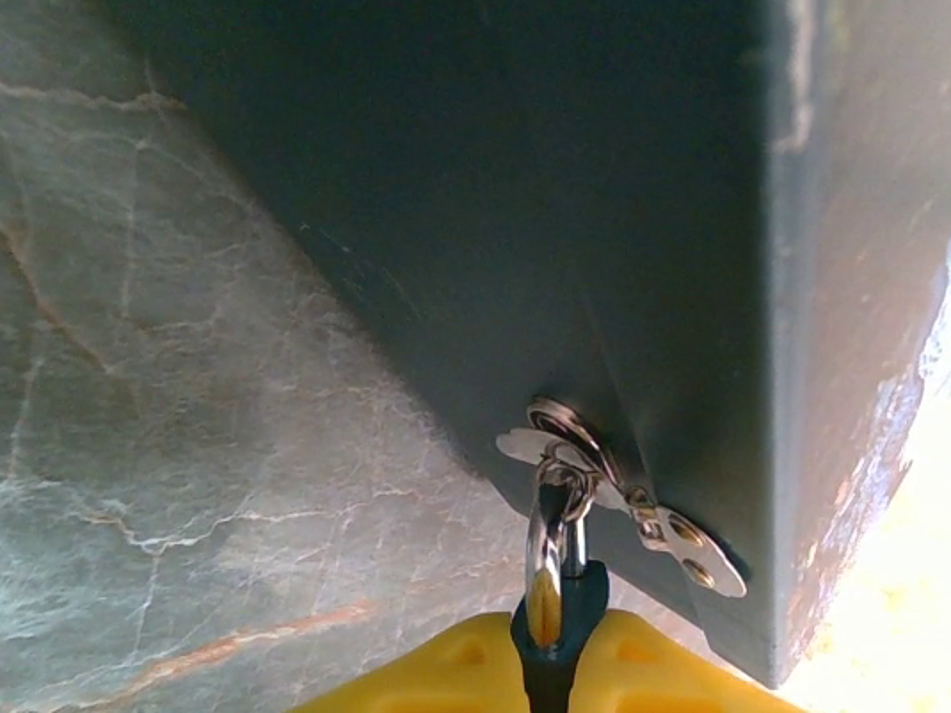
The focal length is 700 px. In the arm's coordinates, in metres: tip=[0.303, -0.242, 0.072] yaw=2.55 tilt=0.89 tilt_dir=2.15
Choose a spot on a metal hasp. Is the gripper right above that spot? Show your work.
Metal hasp: pixel (690, 548)
Where the gripper would land: (289, 442)
Gap right in the image ≈ 0.020 m
Gap up in the image ≈ 0.011 m, ignoring height (the point only appears below the landing spot because of the viewpoint)
Image right, in the arm's axes = (cos(yaw), sin(yaw)) = (cos(2.55), sin(2.55)) = (-0.830, 0.558)
Image up, in the arm's axes = (-sin(yaw), cos(yaw)) = (-0.558, -0.830)
Move = gap right · image right + gap up · image up = 0.020 · (-0.830, 0.558) + 0.011 · (-0.558, -0.830) = (-0.023, 0.002) m
New position = tip + move = (0.303, -0.242) + (-0.023, 0.002) = (0.280, -0.240) m
Distance to move = √((-0.023)² + 0.002²) = 0.023 m
Lined up (within 0.02 m)? 0.023 ≥ 0.02, so no
